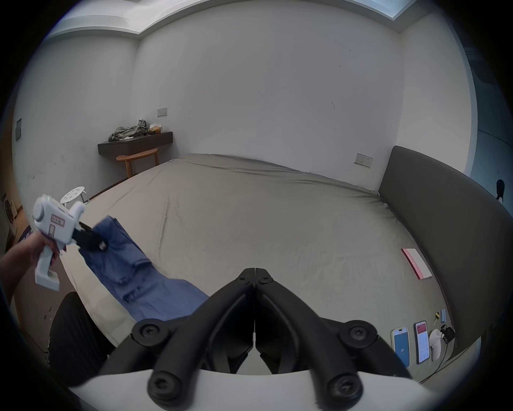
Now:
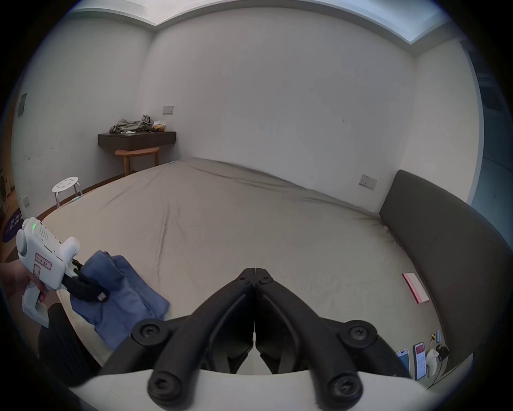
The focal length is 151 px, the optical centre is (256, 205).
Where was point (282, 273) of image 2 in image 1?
[271, 248]
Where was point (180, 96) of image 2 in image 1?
[172, 97]
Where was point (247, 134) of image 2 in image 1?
[240, 125]
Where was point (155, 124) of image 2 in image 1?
[151, 127]
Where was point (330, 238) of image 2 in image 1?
[323, 216]
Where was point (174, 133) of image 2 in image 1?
[170, 133]
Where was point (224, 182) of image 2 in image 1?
[220, 173]
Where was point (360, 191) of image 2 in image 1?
[356, 170]
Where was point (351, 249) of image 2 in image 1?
[345, 225]
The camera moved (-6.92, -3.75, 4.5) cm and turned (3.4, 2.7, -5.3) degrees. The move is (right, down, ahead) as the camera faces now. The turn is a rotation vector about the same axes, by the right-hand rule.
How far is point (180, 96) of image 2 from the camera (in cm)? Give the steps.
In image 1: (172, 97)
Lens distortion: too large to triangulate
Depth ≈ 122.4 cm
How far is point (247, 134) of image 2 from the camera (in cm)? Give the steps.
In image 1: (240, 125)
Lens distortion: too large to triangulate
Depth ≈ 126.0 cm
